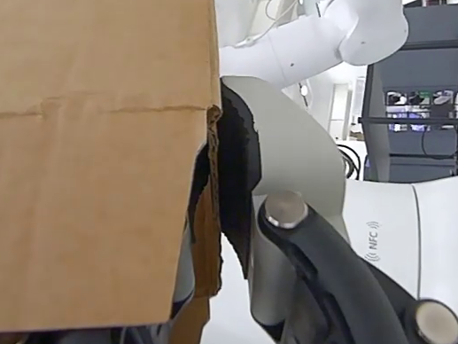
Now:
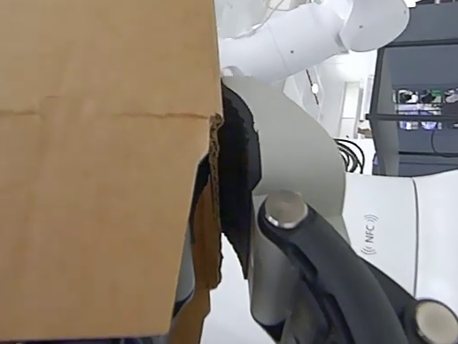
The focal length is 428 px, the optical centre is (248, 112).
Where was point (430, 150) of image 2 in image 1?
[420, 152]
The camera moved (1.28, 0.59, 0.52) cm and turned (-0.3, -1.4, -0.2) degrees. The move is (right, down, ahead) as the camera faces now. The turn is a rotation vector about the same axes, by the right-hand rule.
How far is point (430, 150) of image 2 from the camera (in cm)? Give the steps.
Same point in image 1: (420, 152)
Lens distortion: small
With the camera's turn undone = (420, 152) rotated by (0.3, 1.4, 0.2) degrees = (432, 151)
Disparity in x = 432 − 430 = 2 px, too small to triangulate
Estimated depth ≈ 365.2 cm
